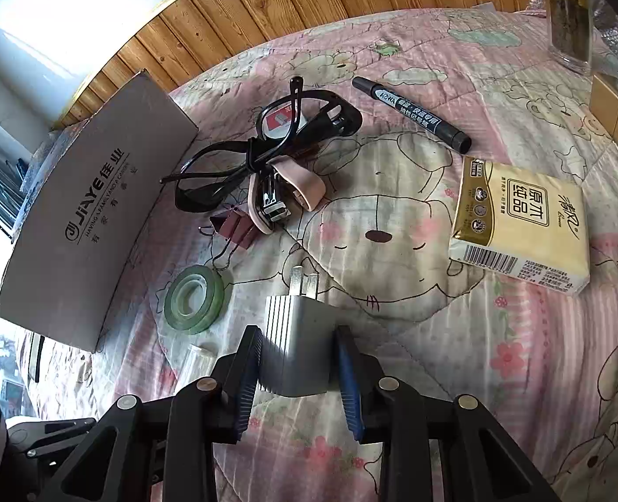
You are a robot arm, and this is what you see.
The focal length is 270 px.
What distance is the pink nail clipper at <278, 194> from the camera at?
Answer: Depth: 6 in.
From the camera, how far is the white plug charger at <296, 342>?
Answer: Somewhere near 4 in.
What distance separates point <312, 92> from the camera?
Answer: 5 in.
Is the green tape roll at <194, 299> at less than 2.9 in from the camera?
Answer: Nope.
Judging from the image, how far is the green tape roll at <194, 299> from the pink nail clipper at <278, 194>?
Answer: Best guess: 4 in.
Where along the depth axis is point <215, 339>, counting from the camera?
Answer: Looks like 6 in.
